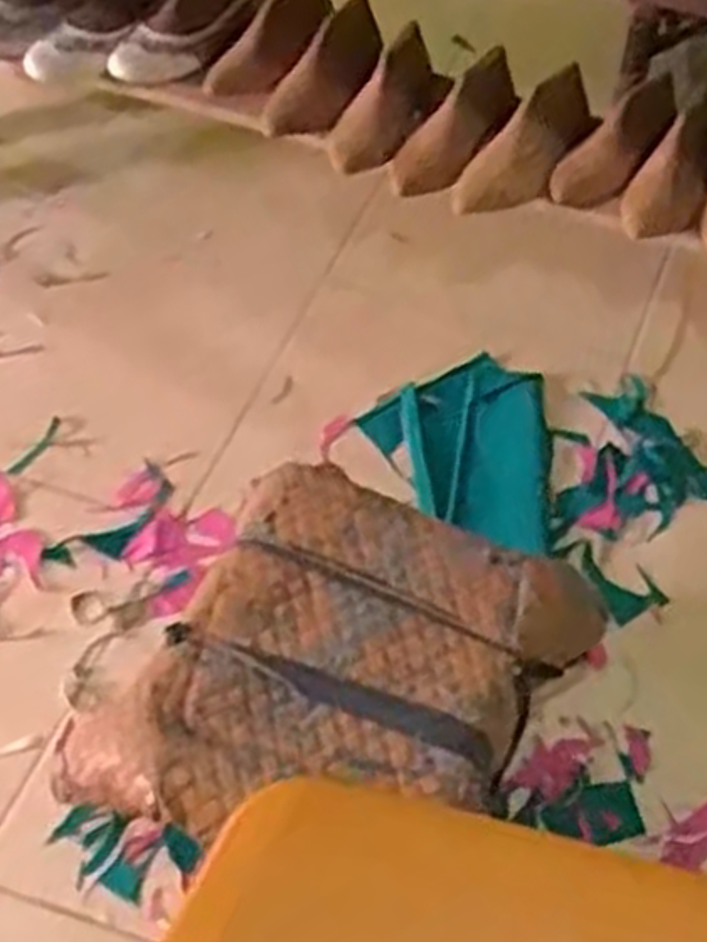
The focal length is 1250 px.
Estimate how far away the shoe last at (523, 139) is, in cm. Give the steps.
Edges: (579, 68), (456, 213)
True size ≈ 20.8 cm
Size in the image = √((579 − 456)² + (213 − 68)²) = 190 px
Distance = focal length × true size ÷ size in the image = 1250 × 20.8 ÷ 190 = 136.8 cm
